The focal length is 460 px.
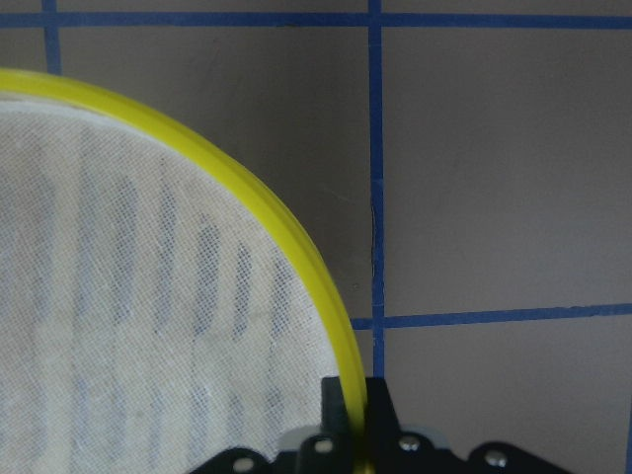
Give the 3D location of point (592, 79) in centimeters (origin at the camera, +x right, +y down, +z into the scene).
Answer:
(21.8, -12.4, 36.5)

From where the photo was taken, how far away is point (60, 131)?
14.5 centimetres

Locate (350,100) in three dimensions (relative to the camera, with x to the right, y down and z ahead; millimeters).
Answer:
(21, -103, 350)

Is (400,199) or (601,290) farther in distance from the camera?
(601,290)

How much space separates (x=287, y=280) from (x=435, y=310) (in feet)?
0.84

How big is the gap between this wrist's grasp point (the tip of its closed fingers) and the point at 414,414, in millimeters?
260

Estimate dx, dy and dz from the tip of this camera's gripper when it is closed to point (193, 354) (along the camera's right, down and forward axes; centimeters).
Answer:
(-5.7, -1.7, 0.2)

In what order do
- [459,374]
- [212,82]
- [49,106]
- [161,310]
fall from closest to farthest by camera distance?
[49,106] < [161,310] < [212,82] < [459,374]

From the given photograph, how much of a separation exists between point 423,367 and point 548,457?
15.0 cm

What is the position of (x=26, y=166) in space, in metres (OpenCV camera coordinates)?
(-0.097, -0.022, 0.148)

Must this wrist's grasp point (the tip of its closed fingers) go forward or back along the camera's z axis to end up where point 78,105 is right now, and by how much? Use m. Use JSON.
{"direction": "back", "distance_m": 0.032}

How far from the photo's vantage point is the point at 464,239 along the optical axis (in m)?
0.37

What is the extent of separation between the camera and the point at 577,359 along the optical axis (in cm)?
39.9

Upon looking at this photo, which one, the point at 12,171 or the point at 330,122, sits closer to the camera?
the point at 12,171

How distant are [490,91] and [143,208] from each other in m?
0.30

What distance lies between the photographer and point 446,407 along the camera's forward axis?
1.291 ft

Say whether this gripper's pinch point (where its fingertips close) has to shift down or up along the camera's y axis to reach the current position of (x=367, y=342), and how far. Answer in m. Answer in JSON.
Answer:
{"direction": "down", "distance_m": 0.030}

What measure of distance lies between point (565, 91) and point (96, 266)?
36.4 centimetres

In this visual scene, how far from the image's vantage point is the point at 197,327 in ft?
0.53

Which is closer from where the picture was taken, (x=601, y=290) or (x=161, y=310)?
(x=161, y=310)

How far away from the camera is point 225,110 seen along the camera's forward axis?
34.3 cm

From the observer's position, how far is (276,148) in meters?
0.35

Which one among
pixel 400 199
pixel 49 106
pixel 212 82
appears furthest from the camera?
pixel 400 199

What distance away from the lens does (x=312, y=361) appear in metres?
0.15

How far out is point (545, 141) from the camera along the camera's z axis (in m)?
0.37

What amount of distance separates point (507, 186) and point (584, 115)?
3.33 inches

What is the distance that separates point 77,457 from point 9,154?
0.362ft
